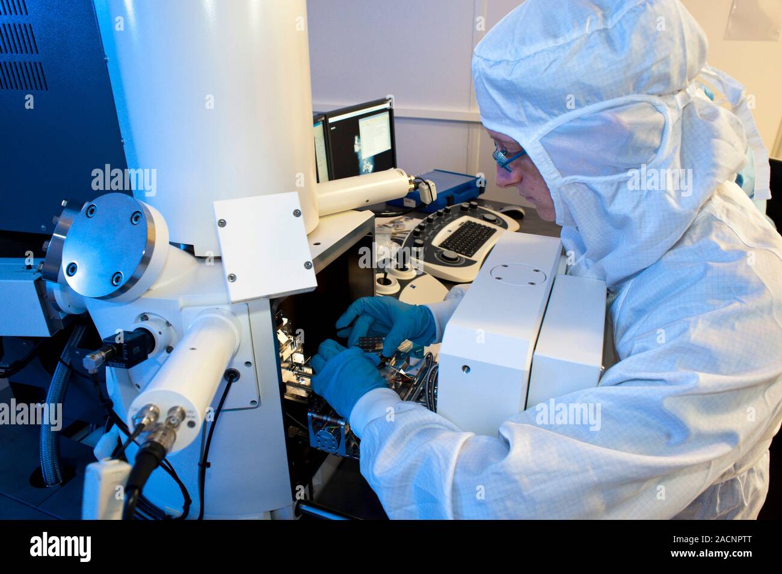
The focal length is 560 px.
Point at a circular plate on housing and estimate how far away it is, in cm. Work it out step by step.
Position in the image: (109, 246)
Opposite edges: (82, 295), (133, 198)
Size in pixels = √((133 - 82)² + (295 - 198)²) = 110 px
Real size ≈ 13.3 cm
Depth = focal length × real size / size in pixels = 560 × 13.3 / 110 = 67.7 cm
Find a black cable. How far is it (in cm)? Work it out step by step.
Position in the image: (209, 444)
Opposite edges: (198, 518), (229, 372)
Size in pixels = √((229 - 198)² + (518 - 372)²) = 149 px
Real size ≈ 20.4 cm
Depth = focal length × real size / size in pixels = 560 × 20.4 / 149 = 76.7 cm
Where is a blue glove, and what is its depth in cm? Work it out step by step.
Position in the image: (388, 323)
Opposite edges: (338, 318), (437, 326)
Size in pixels = √((437 - 338)² + (326 - 318)²) = 99 px
Real size ≈ 19.1 cm
Depth = focal length × real size / size in pixels = 560 × 19.1 / 99 = 108.0 cm
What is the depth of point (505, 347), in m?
0.697
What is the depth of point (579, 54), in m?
0.702
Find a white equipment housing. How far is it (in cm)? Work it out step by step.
Position in the image: (520, 335)
Opposite edges: (461, 427), (560, 244)
Size in pixels = √((560 - 461)² + (427 - 244)²) = 208 px
Real size ≈ 27.2 cm
Depth = focal length × real size / size in pixels = 560 × 27.2 / 208 = 73.2 cm
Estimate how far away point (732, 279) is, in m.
0.698
